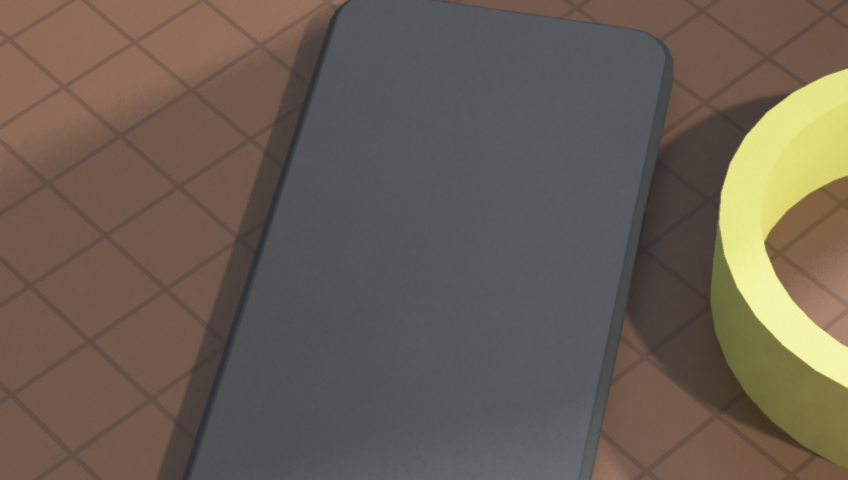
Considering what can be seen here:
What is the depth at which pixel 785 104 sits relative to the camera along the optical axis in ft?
1.798

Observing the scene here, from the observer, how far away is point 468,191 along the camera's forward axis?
1.820 feet

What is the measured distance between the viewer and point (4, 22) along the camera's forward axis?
59.8cm

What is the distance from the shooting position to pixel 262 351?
52.9cm

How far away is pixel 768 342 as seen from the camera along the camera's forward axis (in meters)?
0.514

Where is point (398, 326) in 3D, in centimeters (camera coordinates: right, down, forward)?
(-0.5, 1.7, 53.2)

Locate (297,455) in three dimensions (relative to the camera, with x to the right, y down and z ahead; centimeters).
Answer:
(-2.4, 4.1, 51.3)

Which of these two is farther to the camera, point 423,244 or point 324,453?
point 423,244

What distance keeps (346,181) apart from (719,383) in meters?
0.087

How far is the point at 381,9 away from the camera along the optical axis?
588mm

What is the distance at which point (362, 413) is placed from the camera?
1.702 ft

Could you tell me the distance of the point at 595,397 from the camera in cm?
52.1

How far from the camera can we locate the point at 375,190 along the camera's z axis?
0.555 metres

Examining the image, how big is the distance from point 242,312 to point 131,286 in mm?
28

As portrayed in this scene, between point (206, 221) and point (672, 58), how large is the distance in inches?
4.16

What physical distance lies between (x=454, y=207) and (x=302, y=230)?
1.23 inches

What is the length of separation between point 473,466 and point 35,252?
0.351 feet

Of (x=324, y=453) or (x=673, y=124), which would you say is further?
(x=673, y=124)

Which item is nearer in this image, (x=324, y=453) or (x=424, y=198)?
(x=324, y=453)

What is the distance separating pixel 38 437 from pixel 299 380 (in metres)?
0.052

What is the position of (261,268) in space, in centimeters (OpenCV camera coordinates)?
(-3.2, 0.6, 54.2)
